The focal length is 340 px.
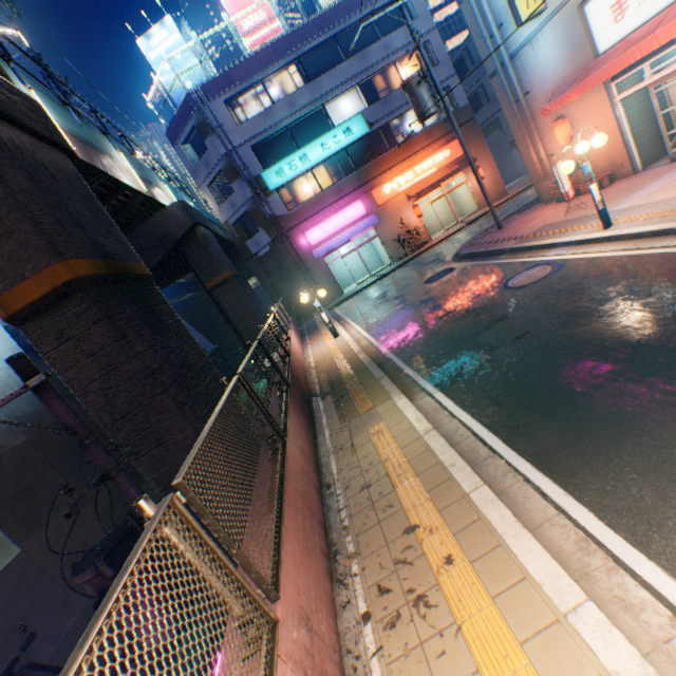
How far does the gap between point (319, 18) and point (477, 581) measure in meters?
28.7

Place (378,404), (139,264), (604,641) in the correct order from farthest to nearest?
1. (139,264)
2. (378,404)
3. (604,641)

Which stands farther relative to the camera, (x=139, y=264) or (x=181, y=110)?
(x=181, y=110)

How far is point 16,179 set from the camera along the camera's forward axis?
17.8ft

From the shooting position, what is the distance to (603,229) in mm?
8391

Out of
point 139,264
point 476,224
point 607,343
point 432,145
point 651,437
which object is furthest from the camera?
point 432,145

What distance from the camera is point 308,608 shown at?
286cm

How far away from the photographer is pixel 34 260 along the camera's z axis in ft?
17.6

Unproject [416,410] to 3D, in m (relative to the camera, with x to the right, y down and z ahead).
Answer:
(1.35, 1.24, 5.79)

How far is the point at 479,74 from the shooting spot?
2769cm

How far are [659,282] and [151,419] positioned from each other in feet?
29.9

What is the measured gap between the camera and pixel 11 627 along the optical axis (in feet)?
32.7

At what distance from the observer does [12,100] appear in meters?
6.54

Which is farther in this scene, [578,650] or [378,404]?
[378,404]

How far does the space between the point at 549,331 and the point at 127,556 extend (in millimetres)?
7579

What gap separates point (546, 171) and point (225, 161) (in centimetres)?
1840

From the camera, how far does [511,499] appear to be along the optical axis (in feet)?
11.9

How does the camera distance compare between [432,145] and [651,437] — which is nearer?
[651,437]

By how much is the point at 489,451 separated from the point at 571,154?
13810 millimetres

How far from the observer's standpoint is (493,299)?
8.91 m

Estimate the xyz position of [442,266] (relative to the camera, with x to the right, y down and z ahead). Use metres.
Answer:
(4.91, -3.37, 15.96)

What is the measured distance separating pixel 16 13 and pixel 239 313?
15.6m

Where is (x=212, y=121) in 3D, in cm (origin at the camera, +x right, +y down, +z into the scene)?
(-793, -1368, 2141)
